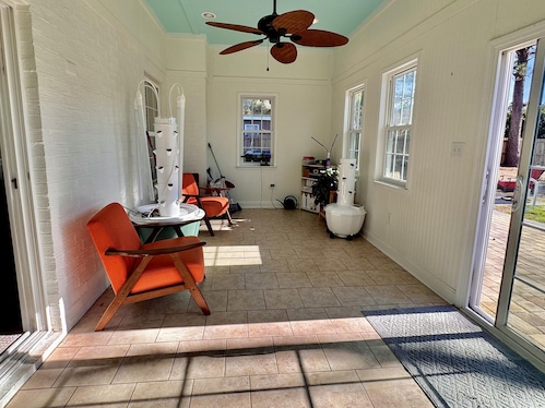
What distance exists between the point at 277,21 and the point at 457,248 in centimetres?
232

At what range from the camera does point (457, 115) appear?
2328mm

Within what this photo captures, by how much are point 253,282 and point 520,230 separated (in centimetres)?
207

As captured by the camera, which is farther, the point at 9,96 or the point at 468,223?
the point at 468,223

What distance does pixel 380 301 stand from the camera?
8.11ft

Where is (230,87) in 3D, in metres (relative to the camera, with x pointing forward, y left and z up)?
(5.04, 0.81, 2.24)

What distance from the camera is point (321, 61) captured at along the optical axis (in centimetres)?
512

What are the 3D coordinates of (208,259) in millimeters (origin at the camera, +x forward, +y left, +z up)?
(3180, 748, -610)

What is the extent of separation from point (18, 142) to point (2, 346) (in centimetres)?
126

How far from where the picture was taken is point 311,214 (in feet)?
17.2

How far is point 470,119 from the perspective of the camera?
2201 mm

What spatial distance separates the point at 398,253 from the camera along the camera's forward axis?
3.22m

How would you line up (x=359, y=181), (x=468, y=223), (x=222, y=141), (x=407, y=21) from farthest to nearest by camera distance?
(x=222, y=141), (x=359, y=181), (x=407, y=21), (x=468, y=223)

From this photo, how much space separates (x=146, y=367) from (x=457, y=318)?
2254 millimetres

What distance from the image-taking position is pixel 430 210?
106 inches

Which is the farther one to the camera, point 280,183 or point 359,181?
point 280,183

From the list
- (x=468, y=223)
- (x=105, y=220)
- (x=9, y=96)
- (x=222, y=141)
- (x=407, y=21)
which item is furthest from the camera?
(x=222, y=141)

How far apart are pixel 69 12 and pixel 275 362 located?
274cm

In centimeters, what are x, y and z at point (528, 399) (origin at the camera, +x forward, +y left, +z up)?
(159, -133, -101)

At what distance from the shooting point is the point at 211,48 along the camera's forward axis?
4.75 m

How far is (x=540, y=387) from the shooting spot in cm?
167

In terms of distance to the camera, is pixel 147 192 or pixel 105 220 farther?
pixel 147 192

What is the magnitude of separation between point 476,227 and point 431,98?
49.2 inches
